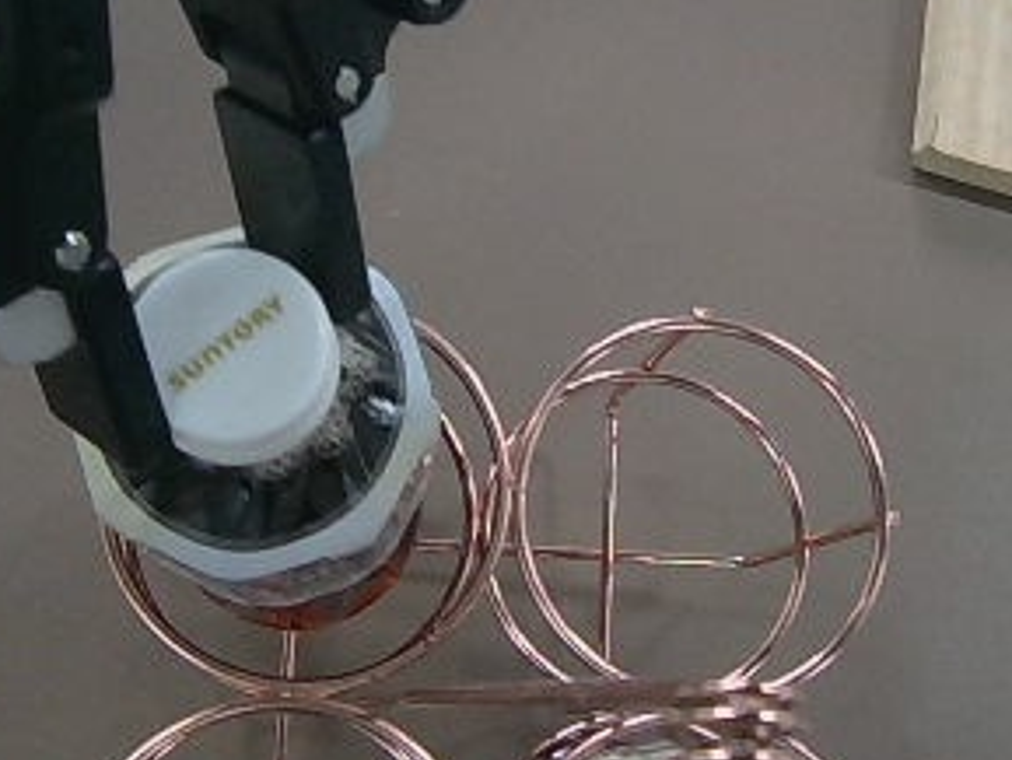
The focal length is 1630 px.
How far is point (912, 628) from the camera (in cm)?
50.5
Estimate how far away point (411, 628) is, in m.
0.47
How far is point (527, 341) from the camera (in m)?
0.51
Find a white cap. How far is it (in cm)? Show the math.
Pixel: (243, 355)
Endpoints: (212, 248), (276, 455)
Size in pixels = √((276 − 212)² + (455 − 248)²) = 217 px
Real size ≈ 4.0 cm
Distance from the camera = focal length × real size ÷ size in pixels = 1630 × 4.0 ÷ 217 = 30.0 cm
